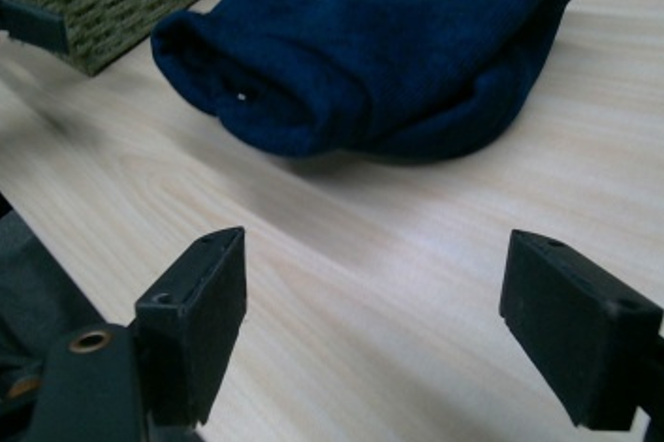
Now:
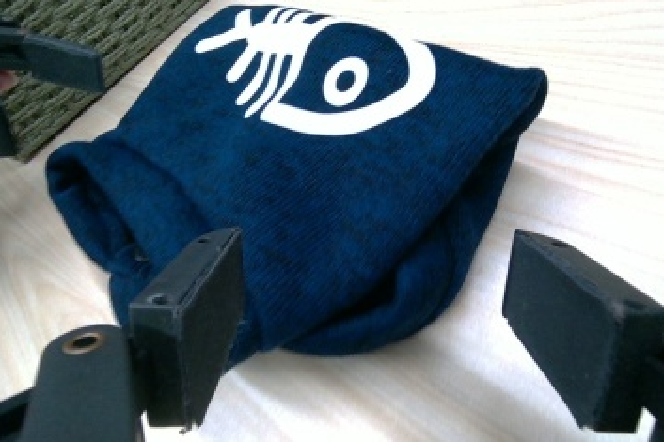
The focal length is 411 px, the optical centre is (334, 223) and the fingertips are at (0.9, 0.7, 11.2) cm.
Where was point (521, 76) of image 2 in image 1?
out of view
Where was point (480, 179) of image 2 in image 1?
[533, 34]
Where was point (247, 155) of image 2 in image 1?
[348, 2]
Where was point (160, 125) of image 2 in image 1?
[254, 6]
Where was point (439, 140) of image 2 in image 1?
out of view
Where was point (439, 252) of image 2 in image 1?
[507, 71]
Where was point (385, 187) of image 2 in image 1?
[466, 19]
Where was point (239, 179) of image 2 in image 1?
[345, 15]
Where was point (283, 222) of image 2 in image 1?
[383, 41]
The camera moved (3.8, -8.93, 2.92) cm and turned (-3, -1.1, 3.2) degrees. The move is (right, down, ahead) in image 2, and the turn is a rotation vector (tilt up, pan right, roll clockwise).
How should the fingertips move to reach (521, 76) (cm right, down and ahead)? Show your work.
Same point in image 1: out of view, so can't triangulate
Depth: about 14.5 cm
Right of the camera: about 6.7 cm
Down from the camera: about -5.3 cm
From the fingertips = (right, down, depth) - fingertips = (6.7, -5.3, 14.5) - (0.9, 0.7, 11.2) = (5.8, -6.0, 3.3) cm
If I closed now, would that point be between the fingertips? no
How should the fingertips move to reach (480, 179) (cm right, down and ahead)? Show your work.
Same point in image 1: (533, 34)
Lens distortion: small
Without the rotation = (533, 34) rotated by (3, 1.1, -3.2) degrees = (536, -6)
Disparity in y = -6 - 179 = -185 px
Pixels from centre = -6 - 223 = -229 px
Depth = (focal length * move down - pixels from centre * move ahead) / disparity = (411 * (-8.93) - (-229) * 2.92) / (-185) = (-3670.23 - (-668.68)) / (-185) = -3001.55 / (-185) = 16.2 cm
Right of the camera = (x - centre x) * depth / focal length = (480 - 334) * 16.2 / 411 = 5.8 cm
Down from the camera = (y - centre y) * depth / focal length = (179 - 223) * 16.2 / 411 = -1.7 cm
From the fingertips = (right, down, depth) - fingertips = (5.8, -1.7, 16.2) - (0.9, 0.7, 11.2) = (4.9, -2.4, 5.0) cm
If I closed now, would that point be between the fingertips? no
